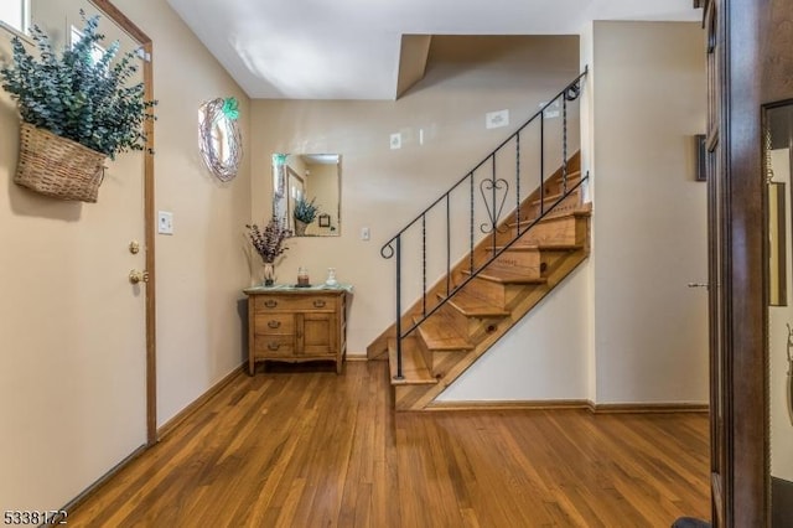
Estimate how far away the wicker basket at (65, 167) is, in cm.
135.8
